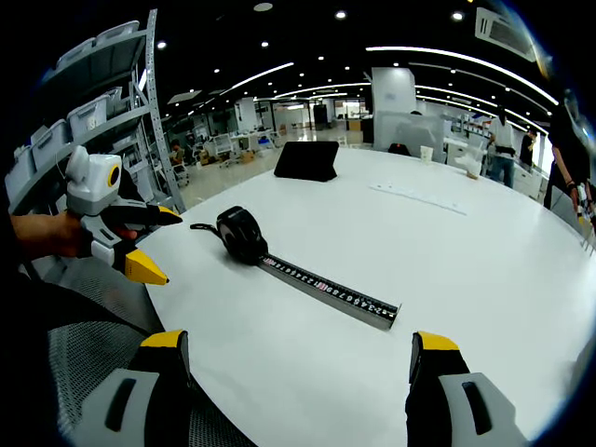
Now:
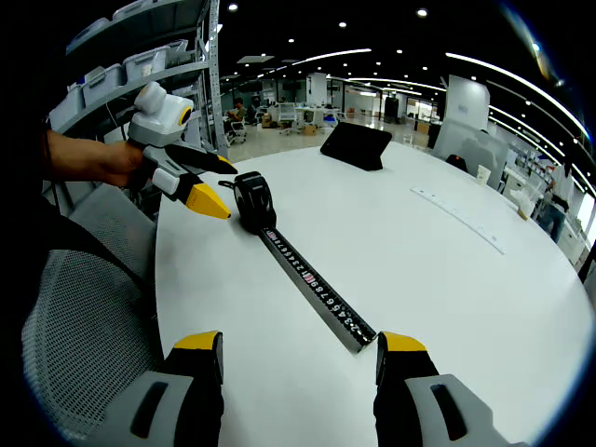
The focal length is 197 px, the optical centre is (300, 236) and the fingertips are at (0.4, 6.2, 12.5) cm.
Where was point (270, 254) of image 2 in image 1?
[274, 278]
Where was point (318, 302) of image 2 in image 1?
[338, 302]
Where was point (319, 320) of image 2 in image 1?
[346, 317]
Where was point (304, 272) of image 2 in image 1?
[315, 283]
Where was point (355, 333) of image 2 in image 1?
[381, 314]
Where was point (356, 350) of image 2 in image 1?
[386, 327]
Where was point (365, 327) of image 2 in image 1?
[386, 306]
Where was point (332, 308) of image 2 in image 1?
[354, 303]
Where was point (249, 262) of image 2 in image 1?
[258, 290]
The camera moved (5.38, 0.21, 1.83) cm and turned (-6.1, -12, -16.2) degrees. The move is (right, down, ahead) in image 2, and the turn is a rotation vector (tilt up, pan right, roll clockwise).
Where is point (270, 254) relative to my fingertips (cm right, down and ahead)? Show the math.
In image 1: (274, 278)
Lens distortion: small
Without the rotation = (274, 278) rotated by (6.1, 12, 16.2) degrees = (308, 253)
Shift in x = 308 - 270 = 38 px
Pixels from centre = 308 - 300 = 8 px
Depth = (focal length * move right - pixels from centre * move ahead) / shift = (197 * 5.38 - 8 * 1.83) / 38 = (1059.86 - 14.64) / 38 = 1045.22 / 38 = 27.5 cm
Right of the camera = (x - centre x) * depth / focal length = (270 - 300) * 27.5 / 197 = -4.2 cm
Down from the camera = (y - centre y) * depth / focal length = (254 - 236) * 27.5 / 197 = 2.5 cm
Offset = (right, down, depth) - fingertips = (-4.2, 2.5, 27.5) - (0.4, 6.2, 12.5) = (-4.6, -3.7, 15.0) cm
Would the fingertips close on that exact spot? no
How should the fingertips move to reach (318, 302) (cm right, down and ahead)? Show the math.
In image 1: (338, 302)
Lens distortion: small
Without the rotation = (338, 302) rotated by (6.1, 12, 16.2) degrees = (363, 296)
Shift in x = 363 - 318 = 45 px
Pixels from centre = 363 - 300 = 63 px
Depth = (focal length * move right - pixels from centre * move ahead) / shift = (197 * 5.38 - 63 * 1.83) / 45 = (1059.86 - 115.29) / 45 = 944.57 / 45 = 21.0 cm
Right of the camera ≈ 1.9 cm
Down from the camera ≈ 7.2 cm
Offset = (right, down, depth) - fingertips = (1.9, 7.2, 21.0) - (0.4, 6.2, 12.5) = (1.5, 1.0, 8.5) cm
Would the fingertips close on that exact spot? no
